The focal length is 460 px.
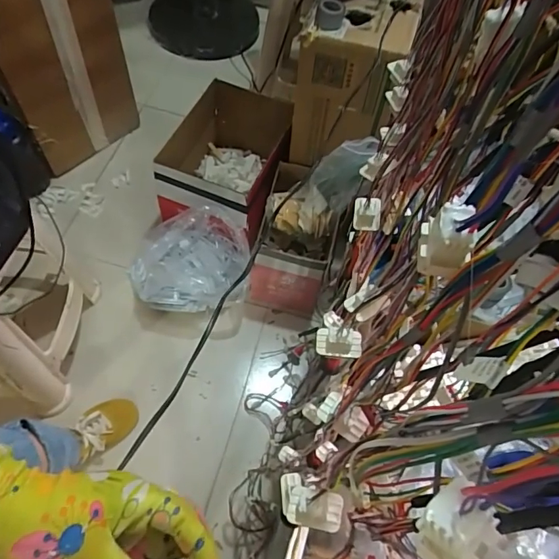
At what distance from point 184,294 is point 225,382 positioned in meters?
0.24

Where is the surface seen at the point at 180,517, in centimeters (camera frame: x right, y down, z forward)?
(-6.0, 14.6, 28.4)

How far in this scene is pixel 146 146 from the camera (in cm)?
150.3

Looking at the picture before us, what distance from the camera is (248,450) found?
106.8 centimetres

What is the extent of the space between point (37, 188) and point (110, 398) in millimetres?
663

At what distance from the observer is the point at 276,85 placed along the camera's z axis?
1.66 metres

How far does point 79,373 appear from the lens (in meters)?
1.13

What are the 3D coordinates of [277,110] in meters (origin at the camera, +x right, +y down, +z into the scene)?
(-0.007, -0.500, 1.378)

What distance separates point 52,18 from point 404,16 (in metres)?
0.83

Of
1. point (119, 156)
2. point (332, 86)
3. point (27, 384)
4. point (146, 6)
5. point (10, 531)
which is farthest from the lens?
point (146, 6)

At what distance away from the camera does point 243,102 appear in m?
1.38

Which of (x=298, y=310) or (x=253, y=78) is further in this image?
(x=253, y=78)

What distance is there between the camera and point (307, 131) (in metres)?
1.14

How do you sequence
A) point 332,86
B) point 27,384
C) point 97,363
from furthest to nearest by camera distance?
point 97,363 → point 332,86 → point 27,384

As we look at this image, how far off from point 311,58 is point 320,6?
103mm

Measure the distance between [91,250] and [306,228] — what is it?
0.64 meters

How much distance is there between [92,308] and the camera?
3.964 ft

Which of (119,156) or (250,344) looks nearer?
(250,344)

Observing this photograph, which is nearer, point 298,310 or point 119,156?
point 298,310

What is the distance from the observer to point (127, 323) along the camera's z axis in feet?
3.92

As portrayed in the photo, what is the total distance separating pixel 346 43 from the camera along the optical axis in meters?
0.95

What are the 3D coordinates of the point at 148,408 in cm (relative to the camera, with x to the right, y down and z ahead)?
(-29.9, 29.5, 106.6)

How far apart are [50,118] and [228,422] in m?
0.93
